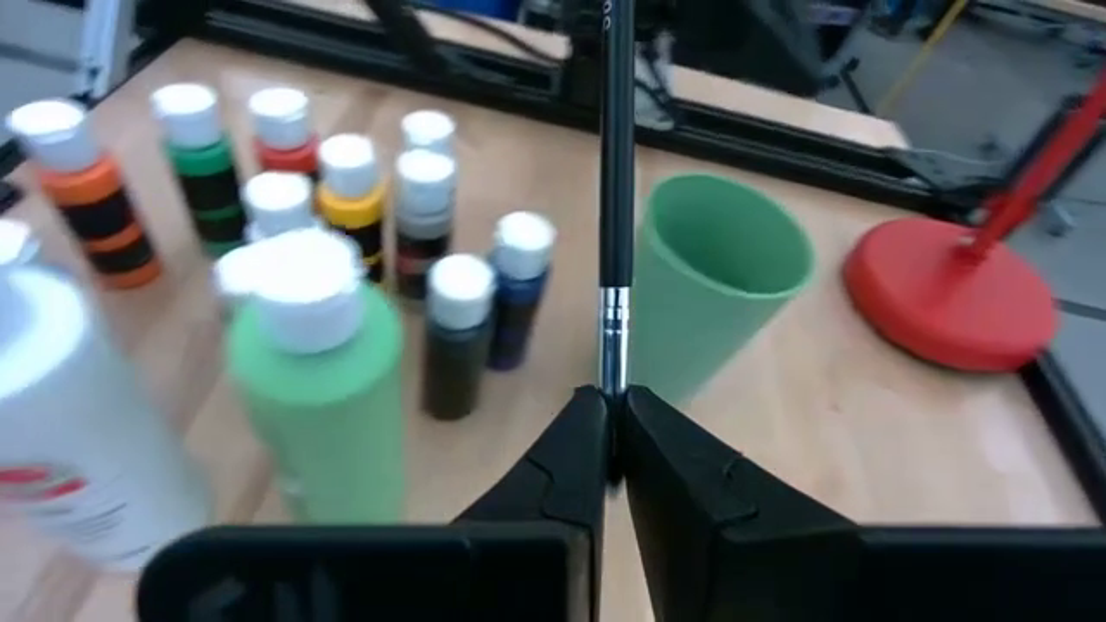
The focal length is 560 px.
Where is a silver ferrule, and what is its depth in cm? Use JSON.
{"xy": [612, 294], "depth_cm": 10.5}
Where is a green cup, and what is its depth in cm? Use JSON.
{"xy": [723, 258], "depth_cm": 30.8}
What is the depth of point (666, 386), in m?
0.309
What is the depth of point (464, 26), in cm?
59.1
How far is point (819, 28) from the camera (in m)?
0.331
